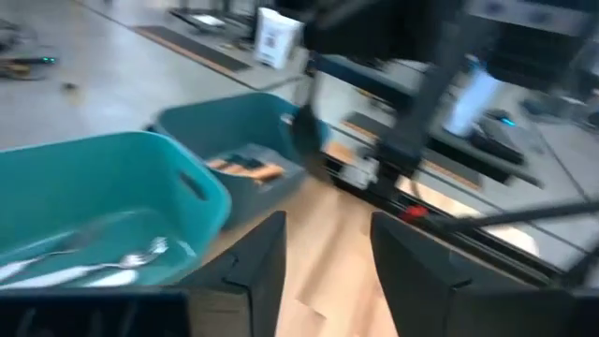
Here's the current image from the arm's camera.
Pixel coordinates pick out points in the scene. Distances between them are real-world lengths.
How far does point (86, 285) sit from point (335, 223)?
36 cm
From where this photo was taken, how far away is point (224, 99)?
53 cm
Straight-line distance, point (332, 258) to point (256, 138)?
30 cm
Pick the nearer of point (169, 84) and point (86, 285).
point (86, 285)
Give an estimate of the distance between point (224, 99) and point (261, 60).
362 cm
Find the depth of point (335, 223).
53 cm
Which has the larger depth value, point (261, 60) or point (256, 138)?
point (261, 60)
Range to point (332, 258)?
46 cm
